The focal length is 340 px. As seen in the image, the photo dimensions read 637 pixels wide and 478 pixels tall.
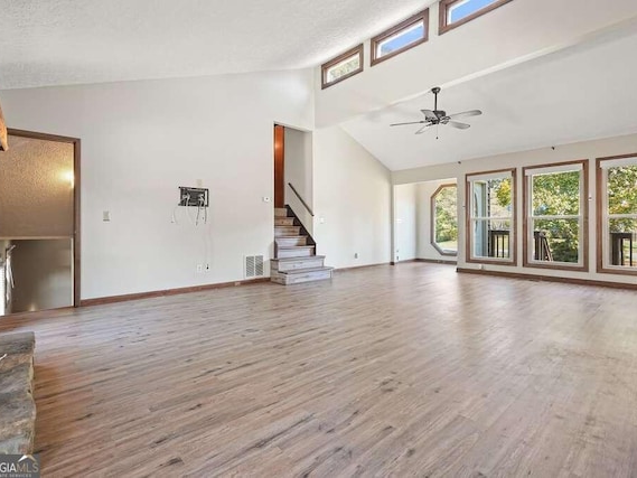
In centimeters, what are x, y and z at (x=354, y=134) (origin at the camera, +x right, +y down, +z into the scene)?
(89, -256, 835)

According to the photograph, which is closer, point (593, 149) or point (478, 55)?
point (478, 55)

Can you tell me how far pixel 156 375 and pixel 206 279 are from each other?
135 inches

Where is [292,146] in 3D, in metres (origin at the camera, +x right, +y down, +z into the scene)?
(-0.60, -2.20, 8.10)

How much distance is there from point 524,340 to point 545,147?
17.2 feet

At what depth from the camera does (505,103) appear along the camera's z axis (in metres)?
5.81

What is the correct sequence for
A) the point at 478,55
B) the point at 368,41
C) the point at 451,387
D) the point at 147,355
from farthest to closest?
the point at 368,41
the point at 478,55
the point at 147,355
the point at 451,387

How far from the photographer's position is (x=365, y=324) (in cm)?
370

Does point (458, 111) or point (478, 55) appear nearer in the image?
point (478, 55)

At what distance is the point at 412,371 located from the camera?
2.47m

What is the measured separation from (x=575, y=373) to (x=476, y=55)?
4094mm

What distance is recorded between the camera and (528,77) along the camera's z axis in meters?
5.11

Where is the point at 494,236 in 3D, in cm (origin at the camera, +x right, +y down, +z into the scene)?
(403, -5, 771)

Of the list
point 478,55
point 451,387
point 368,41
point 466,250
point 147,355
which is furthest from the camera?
point 466,250

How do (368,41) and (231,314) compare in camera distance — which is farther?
(368,41)

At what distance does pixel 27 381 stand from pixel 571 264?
7.88 meters

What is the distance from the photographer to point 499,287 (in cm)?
593

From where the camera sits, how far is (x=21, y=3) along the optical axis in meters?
2.43

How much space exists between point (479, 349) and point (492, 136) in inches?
212

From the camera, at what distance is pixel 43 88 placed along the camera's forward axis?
4336 millimetres

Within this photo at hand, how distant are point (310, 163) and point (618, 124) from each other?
5.58m

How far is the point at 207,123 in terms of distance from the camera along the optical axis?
577cm

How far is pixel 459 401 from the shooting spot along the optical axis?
2031 millimetres
